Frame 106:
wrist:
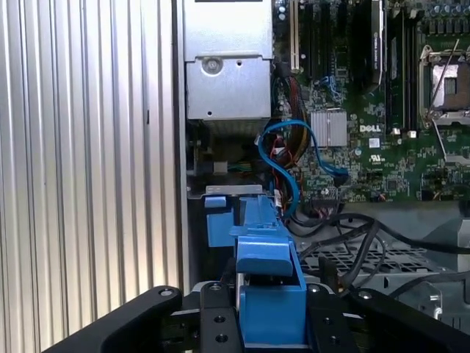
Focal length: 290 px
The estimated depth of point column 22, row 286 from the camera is 38 cm.
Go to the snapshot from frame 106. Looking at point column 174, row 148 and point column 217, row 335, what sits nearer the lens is point column 217, row 335.
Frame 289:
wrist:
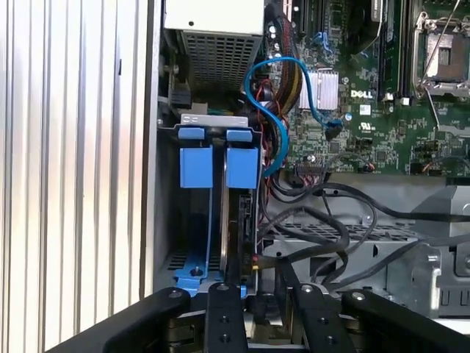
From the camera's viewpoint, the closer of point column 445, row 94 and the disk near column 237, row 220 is the disk near column 237, row 220.
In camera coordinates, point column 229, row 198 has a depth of 20 cm.
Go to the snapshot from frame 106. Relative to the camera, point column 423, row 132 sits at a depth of 36 cm.
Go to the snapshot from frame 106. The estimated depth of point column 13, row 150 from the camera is 38 cm.
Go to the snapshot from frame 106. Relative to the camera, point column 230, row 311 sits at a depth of 10 cm.
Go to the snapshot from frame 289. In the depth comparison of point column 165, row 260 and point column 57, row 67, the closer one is point column 165, row 260.
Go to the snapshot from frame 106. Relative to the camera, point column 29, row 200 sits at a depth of 38 cm.
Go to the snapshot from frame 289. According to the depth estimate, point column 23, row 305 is 33 cm from the camera.
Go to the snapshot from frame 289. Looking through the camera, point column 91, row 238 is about 33 cm away.
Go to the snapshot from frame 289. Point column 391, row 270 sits 25 cm from the camera.
